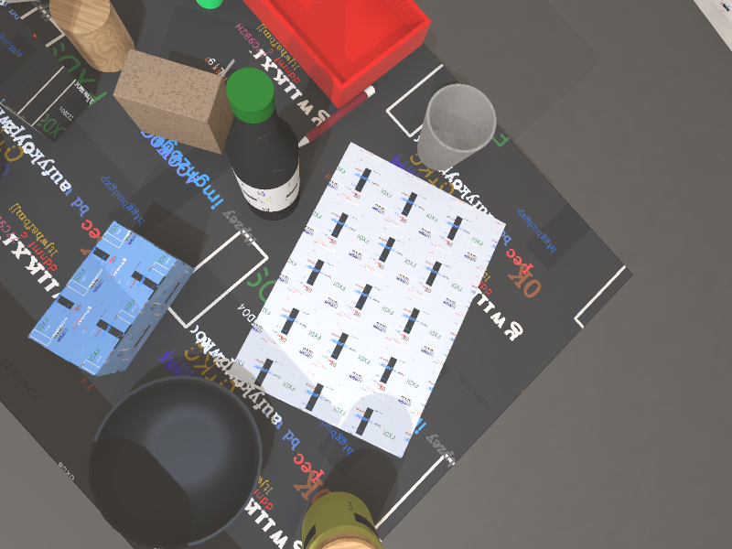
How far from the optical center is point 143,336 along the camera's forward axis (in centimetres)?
46.9

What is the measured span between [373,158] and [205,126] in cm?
19.0

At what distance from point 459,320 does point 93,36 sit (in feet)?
1.580

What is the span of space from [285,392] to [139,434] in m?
0.150

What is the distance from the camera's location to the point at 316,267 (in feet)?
1.706

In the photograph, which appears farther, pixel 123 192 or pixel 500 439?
pixel 500 439

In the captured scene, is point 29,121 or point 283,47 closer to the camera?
point 29,121

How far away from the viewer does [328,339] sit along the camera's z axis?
51.2 cm

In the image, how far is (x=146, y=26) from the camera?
1.733 feet

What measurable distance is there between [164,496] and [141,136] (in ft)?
1.250

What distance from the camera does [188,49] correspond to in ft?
1.743

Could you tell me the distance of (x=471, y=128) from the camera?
521 millimetres

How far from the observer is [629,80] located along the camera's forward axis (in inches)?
59.66

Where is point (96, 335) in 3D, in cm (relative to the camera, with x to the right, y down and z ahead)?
(-24.1, 5.4, 41.3)

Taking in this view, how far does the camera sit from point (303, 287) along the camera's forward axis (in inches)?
20.29

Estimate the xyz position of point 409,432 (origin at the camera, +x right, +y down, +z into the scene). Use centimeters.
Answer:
(4.8, 17.4, 51.1)

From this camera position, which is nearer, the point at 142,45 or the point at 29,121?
the point at 29,121
